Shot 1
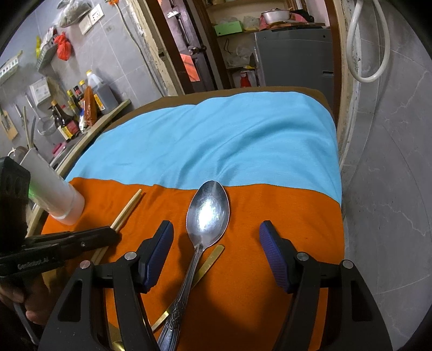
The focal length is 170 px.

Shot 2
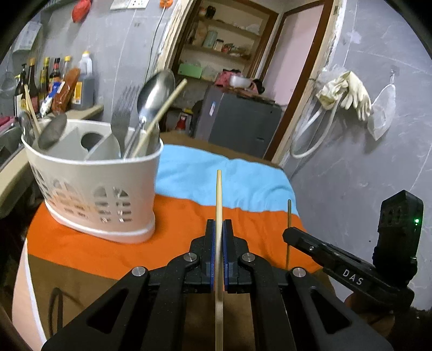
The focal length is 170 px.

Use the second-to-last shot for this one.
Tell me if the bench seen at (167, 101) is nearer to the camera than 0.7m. Yes.
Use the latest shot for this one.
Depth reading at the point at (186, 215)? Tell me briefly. Somewhere near 0.250m.
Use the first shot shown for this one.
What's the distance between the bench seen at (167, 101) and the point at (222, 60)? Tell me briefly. The distance is about 1.563m.
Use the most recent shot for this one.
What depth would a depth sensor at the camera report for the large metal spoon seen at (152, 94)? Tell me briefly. The depth is 0.131m.
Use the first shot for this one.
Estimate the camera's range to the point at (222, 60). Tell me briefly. Its depth is about 1.410m.
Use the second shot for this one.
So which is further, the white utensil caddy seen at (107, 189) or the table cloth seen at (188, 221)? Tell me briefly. I'd go with the table cloth.
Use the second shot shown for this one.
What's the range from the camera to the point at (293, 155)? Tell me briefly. The depth is 0.736m.
